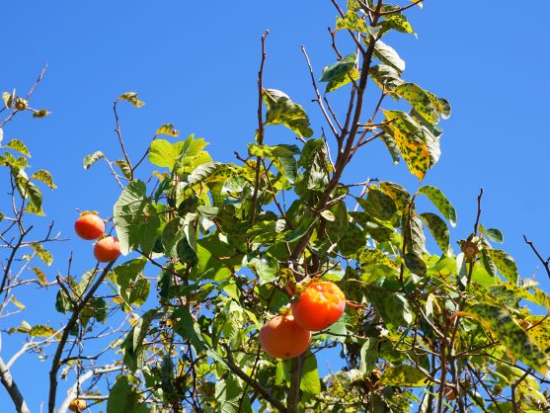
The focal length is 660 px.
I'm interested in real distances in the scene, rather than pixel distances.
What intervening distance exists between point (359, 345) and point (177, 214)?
102 cm

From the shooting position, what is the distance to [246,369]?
2.76 m

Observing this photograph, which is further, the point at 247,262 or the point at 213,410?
the point at 213,410

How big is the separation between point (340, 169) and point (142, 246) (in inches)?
23.4

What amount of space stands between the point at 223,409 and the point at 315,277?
25.9 inches

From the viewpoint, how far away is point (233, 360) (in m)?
2.21

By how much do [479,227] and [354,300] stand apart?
44cm

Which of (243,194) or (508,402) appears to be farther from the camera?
(508,402)

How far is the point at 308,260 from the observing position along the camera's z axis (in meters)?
2.09

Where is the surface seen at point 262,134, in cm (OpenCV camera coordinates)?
(-3, -19, 176)

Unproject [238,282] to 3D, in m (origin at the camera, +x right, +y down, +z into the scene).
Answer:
(-0.11, 0.23, 2.05)

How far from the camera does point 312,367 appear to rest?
2.08m

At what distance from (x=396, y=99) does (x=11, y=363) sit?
2.76 meters

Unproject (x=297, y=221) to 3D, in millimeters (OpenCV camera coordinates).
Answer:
(67, 45, 1959)

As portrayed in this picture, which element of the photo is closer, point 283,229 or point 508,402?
point 283,229

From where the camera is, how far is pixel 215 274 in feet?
6.61

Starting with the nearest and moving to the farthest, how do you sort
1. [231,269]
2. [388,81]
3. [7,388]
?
[388,81] < [231,269] < [7,388]

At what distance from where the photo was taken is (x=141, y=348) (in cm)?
202

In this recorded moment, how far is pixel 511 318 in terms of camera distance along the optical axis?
4.23 feet

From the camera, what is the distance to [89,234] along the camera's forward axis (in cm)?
270

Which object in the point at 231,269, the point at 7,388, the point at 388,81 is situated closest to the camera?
the point at 388,81

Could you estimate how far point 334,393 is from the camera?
105 inches

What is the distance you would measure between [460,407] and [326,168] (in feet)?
2.41
